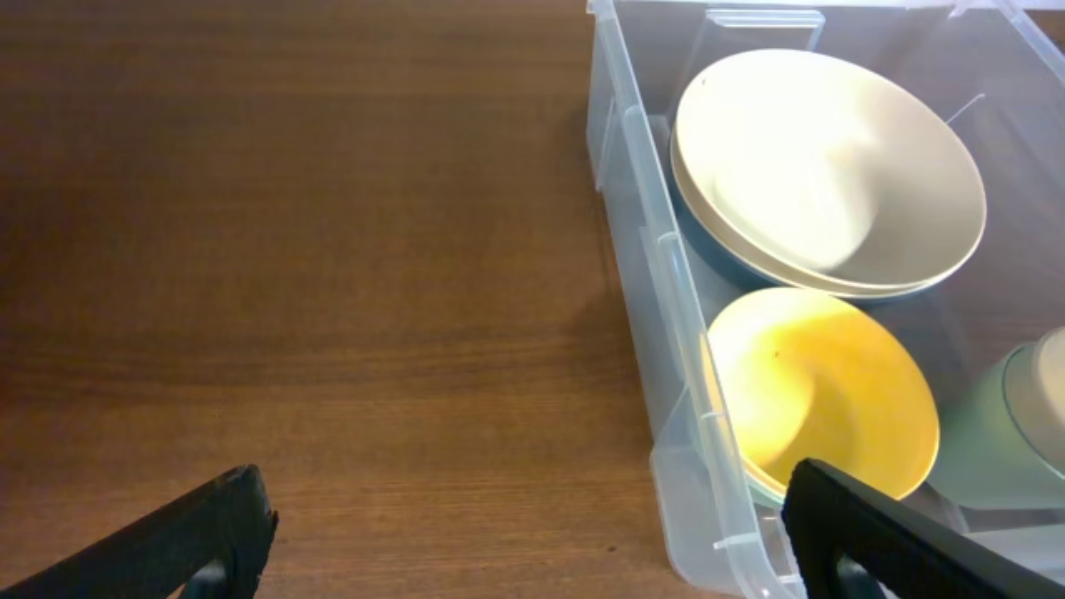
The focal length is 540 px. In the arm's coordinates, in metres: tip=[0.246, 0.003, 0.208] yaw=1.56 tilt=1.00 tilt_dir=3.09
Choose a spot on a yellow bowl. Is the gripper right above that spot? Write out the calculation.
Yellow bowl: pixel (829, 401)
Going straight down, the gripper lands at: (507, 579)
Gap right in the image ≈ 0.190 m
Gap up in the image ≈ 0.095 m
Image right, in the arm's axes = (cos(yaw), sin(yaw)) = (cos(1.56), sin(1.56)) = (0.011, 1.000)
Image up, in the arm's axes = (-sin(yaw), cos(yaw)) = (-1.000, 0.011)
Move = gap right · image right + gap up · image up = 0.190 · (0.011, 1.000) + 0.095 · (-1.000, 0.011) = (-0.093, 0.191) m
Goal = tip + move = (0.246, 0.003) + (-0.093, 0.191) = (0.153, 0.194) m
Length of the move = √((-0.093)² + 0.191²) = 0.212 m
Lined up (within 0.02 m)? 0.212 ≥ 0.02, so no
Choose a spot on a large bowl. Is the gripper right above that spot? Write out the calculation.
Large bowl: pixel (829, 167)
Going straight down, the gripper lands at: (507, 579)
Gap right in the image ≈ 0.238 m
Gap up in the image ≈ 0.281 m
Image right, in the arm's axes = (cos(yaw), sin(yaw)) = (cos(1.56), sin(1.56)) = (0.011, 1.000)
Image up, in the arm's axes = (-sin(yaw), cos(yaw)) = (-1.000, 0.011)
Move = gap right · image right + gap up · image up = 0.238 · (0.011, 1.000) + 0.281 · (-1.000, 0.011) = (-0.278, 0.241) m
Goal = tip + move = (0.246, 0.003) + (-0.278, 0.241) = (-0.032, 0.244) m
Length of the move = √((-0.278)² + 0.241²) = 0.368 m
Lined up (within 0.02 m)? 0.368 ≥ 0.02, so no
